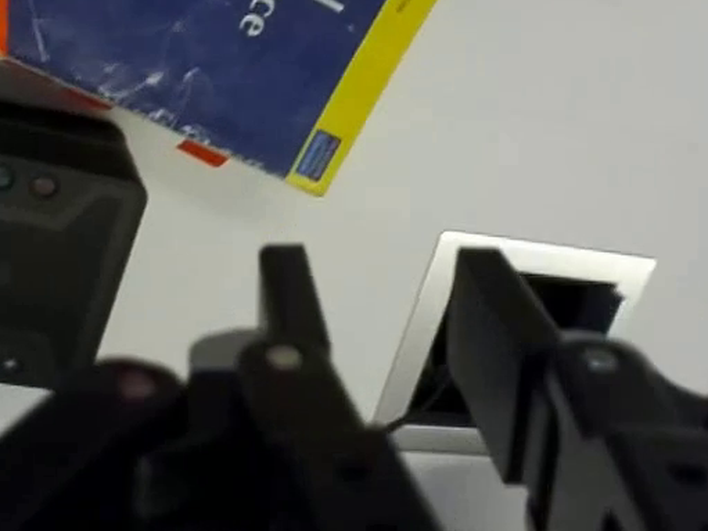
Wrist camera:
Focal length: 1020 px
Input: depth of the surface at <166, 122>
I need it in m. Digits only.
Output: 0.471
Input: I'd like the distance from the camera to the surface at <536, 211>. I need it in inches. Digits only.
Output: 25.2
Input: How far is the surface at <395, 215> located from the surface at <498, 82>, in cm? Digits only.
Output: 9.4
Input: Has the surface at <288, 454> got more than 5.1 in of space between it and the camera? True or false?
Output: false
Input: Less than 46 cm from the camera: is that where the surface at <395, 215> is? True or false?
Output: false
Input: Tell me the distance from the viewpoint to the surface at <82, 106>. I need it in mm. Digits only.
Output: 496
